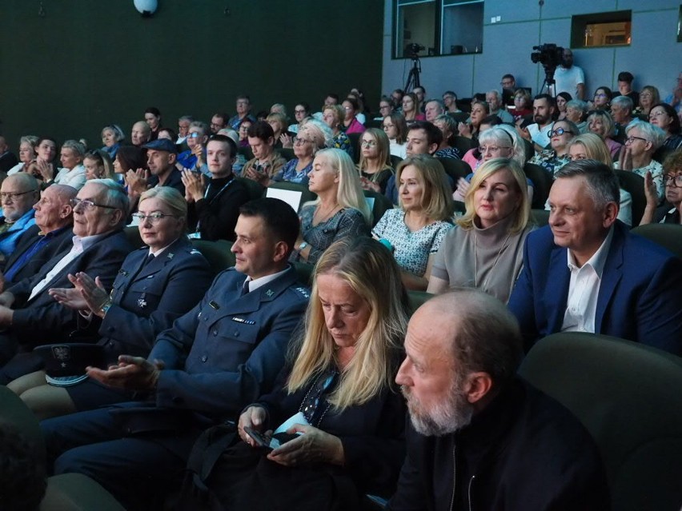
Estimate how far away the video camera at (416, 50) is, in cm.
1271.9
